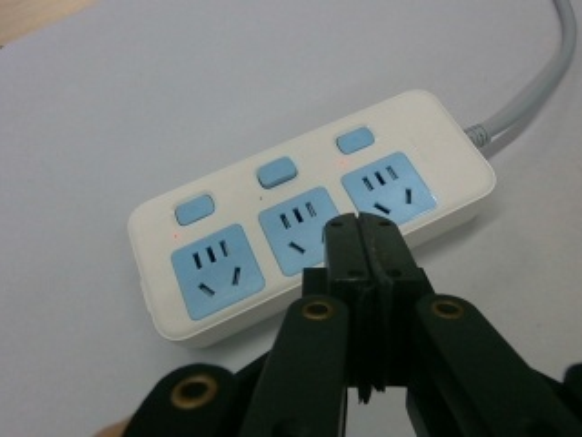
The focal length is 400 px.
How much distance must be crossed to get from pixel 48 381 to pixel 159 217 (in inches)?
3.65

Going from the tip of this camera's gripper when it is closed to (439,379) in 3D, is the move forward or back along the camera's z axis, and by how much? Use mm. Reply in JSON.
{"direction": "back", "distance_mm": 52}

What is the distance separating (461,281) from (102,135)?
22.8 cm

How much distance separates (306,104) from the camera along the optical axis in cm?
24.8

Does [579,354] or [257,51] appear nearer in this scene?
[579,354]

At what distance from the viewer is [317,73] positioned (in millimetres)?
258

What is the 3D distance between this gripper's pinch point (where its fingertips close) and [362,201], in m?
0.07

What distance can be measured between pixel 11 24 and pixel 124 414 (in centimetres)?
33.9

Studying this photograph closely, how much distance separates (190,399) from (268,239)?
12.1 cm

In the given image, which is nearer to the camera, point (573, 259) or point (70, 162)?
point (573, 259)

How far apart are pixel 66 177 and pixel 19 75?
10.3 centimetres

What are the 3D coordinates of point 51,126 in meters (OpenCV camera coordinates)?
(-0.152, -0.059, 0.265)

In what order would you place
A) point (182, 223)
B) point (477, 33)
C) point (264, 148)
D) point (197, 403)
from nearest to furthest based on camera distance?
point (197, 403)
point (182, 223)
point (264, 148)
point (477, 33)

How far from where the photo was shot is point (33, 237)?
0.23 m

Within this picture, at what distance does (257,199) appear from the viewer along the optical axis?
0.615 ft

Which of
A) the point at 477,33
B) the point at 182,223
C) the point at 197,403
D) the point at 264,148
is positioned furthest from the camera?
the point at 477,33

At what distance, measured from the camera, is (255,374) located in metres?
0.07

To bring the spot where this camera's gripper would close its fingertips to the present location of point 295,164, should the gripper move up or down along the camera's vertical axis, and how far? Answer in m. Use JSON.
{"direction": "up", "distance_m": 0.034}

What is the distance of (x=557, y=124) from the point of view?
22.1 centimetres

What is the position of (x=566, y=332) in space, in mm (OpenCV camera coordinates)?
(128, 53, 172)

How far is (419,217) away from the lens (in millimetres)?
172

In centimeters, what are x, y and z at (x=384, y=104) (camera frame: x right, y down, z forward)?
(4.9, -5.9, 20.3)

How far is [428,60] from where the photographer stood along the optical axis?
253 millimetres

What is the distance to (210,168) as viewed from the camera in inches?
9.28

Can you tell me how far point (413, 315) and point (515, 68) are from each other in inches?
9.44

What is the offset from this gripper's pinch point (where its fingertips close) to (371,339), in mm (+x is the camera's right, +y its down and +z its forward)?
(-3, 17, -32)

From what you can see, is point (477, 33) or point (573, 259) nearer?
point (573, 259)
